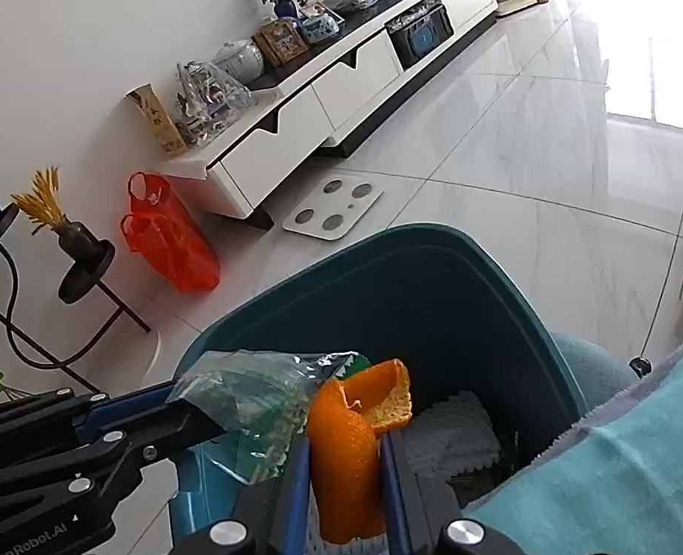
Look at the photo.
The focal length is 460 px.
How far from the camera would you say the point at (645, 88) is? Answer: About 1.37 metres
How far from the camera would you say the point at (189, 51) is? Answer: About 1.48 metres
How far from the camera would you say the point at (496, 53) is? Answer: About 1.92 metres
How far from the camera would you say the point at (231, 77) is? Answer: About 1.50 metres
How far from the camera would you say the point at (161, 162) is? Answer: About 1.47 metres
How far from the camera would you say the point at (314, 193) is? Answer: About 1.60 metres
